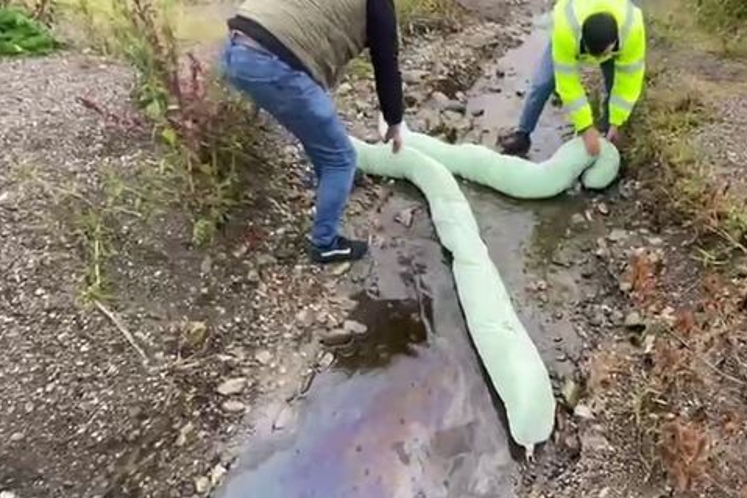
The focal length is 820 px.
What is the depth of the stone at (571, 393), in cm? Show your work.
Opposite edges: (572, 377), (568, 407)
Physical size ≈ 14.1 cm
Size in pixels = √((572 - 568)² + (407 - 377)²) = 30 px
Distance = focal length × physical size / size in pixels = 820 × 14.1 / 30 = 385.4 cm
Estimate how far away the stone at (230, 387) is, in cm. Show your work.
Opposite edges: (215, 389), (248, 384)
Physical size ≈ 14.8 cm
Size in pixels = √((248 - 215)² + (389 - 384)²) = 33 px
Distance = focal length × physical size / size in pixels = 820 × 14.8 / 33 = 367.8 cm
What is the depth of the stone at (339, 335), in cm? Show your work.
Opposite edges: (320, 340), (354, 333)
Physical size ≈ 16.9 cm
Size in pixels = √((354 - 320)² + (340 - 333)²) = 35 px
Distance = focal length × physical size / size in pixels = 820 × 16.9 / 35 = 395.9 cm
